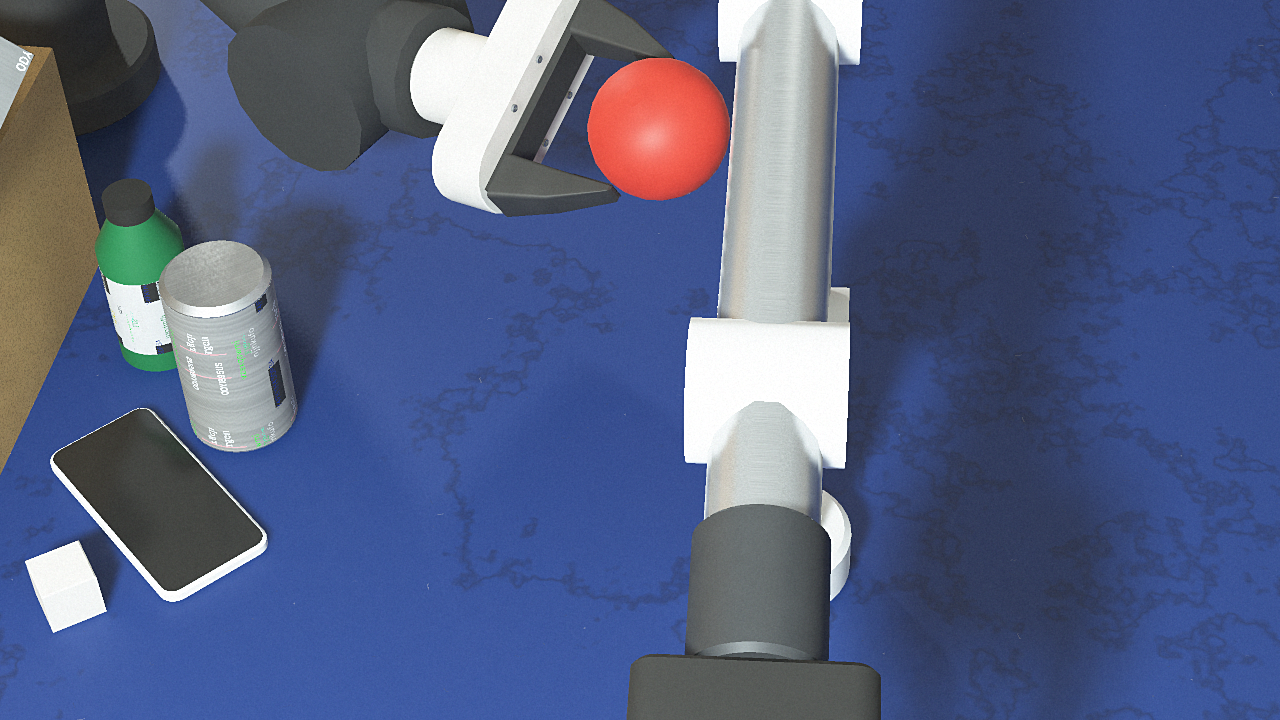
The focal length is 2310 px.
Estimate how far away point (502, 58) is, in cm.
138.1
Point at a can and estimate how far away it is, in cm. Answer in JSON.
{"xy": [229, 345], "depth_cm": 135.1}
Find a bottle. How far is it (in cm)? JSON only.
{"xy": [137, 271], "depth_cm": 141.1}
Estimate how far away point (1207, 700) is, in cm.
126.4
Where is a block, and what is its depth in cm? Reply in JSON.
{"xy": [66, 586], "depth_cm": 130.5}
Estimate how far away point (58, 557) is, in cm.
132.0
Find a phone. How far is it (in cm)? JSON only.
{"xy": [159, 504], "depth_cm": 137.9}
